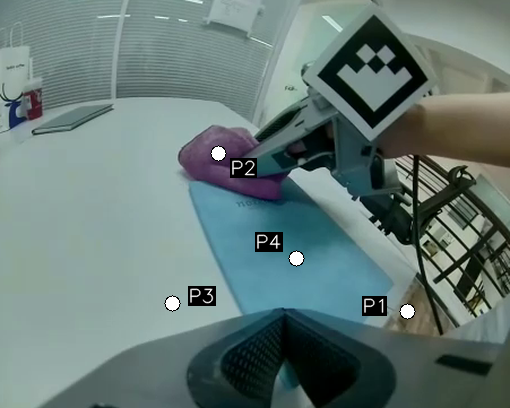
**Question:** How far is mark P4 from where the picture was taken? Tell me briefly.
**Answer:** 14.7 centimeters, roughly.

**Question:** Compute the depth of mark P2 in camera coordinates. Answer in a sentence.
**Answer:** The camera is 19.4 centimeters from mark P2.

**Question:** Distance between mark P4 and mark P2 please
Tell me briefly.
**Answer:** Roughly 14.2 centimeters.

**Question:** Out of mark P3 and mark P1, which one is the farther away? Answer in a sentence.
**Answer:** I think mark P1.

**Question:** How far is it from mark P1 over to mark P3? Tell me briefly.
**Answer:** Approximately 164.2 centimeters.

